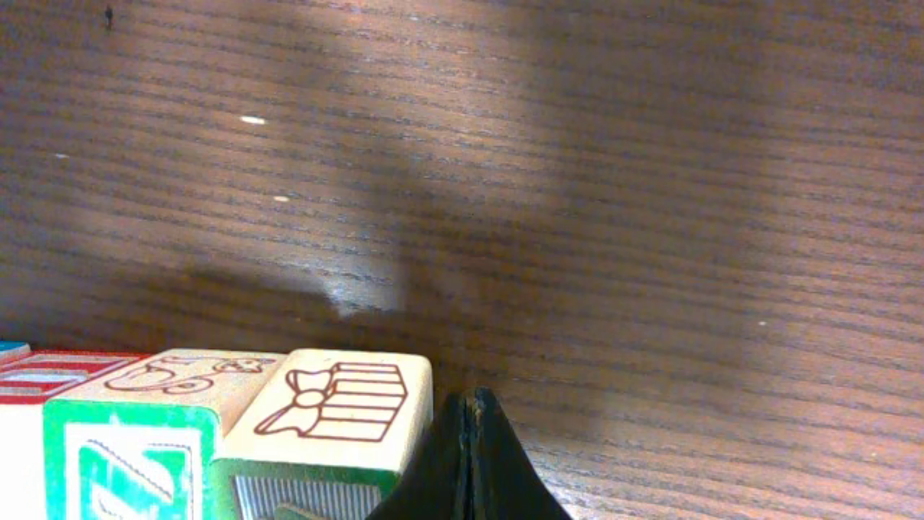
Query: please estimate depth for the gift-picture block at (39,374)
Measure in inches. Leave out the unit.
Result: 3.4
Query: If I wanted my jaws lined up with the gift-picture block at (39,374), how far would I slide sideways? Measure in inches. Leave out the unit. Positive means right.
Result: -3.0
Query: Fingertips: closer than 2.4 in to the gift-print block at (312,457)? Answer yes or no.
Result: Yes.
